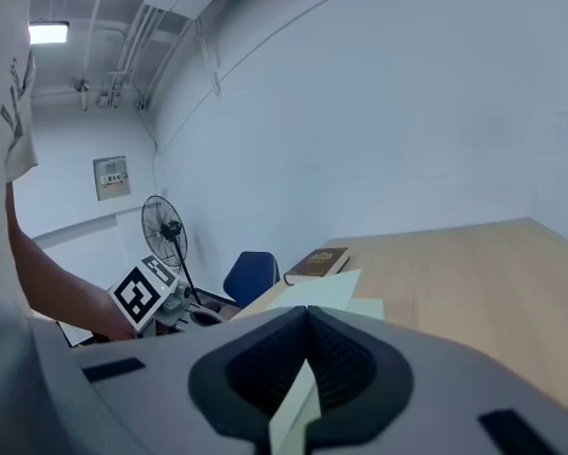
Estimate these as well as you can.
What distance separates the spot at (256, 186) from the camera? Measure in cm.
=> Somewhere near 130.6 centimeters.
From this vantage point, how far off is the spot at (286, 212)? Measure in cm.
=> 120.0 centimeters or so.
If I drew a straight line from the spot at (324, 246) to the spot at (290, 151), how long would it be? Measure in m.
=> I get 0.593 meters.
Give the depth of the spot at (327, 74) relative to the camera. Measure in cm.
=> The spot at (327, 74) sits about 77.2 centimeters away.
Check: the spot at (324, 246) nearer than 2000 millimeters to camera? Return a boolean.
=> True
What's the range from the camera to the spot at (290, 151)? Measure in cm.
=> Close to 105.2 centimeters.
